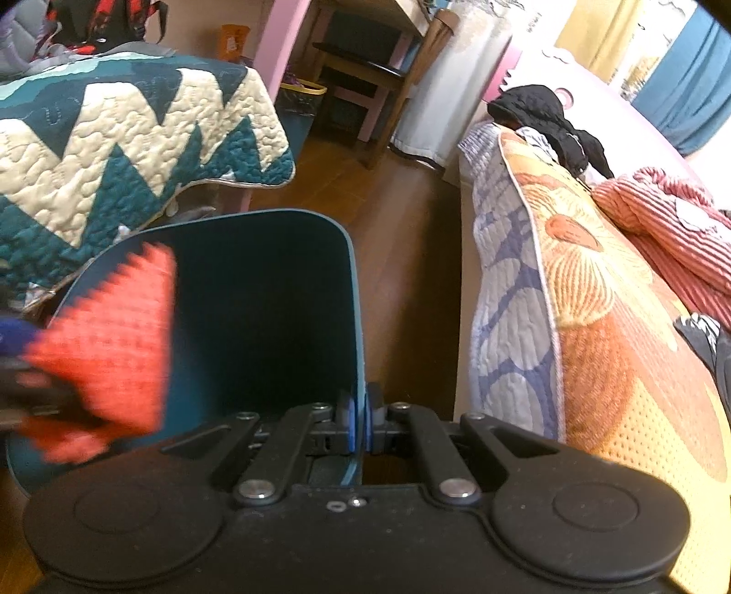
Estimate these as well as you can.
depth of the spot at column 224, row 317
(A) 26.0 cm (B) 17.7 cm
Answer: A
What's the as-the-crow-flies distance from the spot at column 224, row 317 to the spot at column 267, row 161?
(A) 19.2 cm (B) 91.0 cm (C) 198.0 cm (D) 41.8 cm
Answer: D
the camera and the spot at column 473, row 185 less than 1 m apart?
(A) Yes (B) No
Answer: A
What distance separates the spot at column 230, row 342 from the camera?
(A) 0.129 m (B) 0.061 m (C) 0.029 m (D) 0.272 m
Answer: D
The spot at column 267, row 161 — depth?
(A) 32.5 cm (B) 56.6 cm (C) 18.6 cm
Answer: B
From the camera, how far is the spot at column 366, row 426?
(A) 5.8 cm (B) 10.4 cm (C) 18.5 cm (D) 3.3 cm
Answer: B
